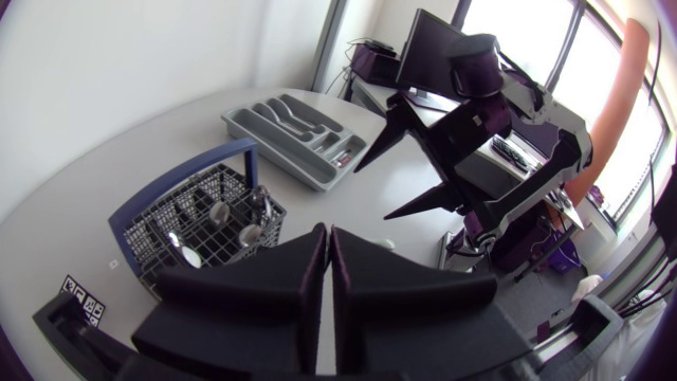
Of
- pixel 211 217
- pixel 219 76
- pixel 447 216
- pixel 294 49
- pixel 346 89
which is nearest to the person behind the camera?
pixel 211 217

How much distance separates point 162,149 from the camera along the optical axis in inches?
20.23

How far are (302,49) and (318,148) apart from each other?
0.801m

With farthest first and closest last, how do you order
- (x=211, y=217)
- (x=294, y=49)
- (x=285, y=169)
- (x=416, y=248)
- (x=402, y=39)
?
(x=402, y=39), (x=294, y=49), (x=285, y=169), (x=416, y=248), (x=211, y=217)

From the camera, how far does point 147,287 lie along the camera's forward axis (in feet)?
0.638

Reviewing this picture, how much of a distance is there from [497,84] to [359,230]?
1.302 ft

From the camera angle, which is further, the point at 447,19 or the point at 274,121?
the point at 447,19

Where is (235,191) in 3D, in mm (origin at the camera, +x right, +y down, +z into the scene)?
(-144, 28, 352)

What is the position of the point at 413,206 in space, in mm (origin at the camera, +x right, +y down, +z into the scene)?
(98, 40, 265)

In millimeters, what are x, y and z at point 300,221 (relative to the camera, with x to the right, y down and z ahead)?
(-56, 100, 483)

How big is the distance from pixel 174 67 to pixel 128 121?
22.3 centimetres

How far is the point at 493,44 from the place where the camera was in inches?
7.06

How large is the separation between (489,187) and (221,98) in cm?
238.2

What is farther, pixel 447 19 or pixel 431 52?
pixel 447 19

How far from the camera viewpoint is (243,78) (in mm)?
932

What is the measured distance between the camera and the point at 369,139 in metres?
0.831

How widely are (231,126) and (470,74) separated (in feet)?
1.886

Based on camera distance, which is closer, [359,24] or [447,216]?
[447,216]

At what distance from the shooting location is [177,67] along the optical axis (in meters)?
0.604

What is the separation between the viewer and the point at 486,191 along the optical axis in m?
2.048

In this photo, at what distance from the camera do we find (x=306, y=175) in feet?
1.754

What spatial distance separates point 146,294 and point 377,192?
22.39 inches

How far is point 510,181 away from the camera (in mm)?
1851
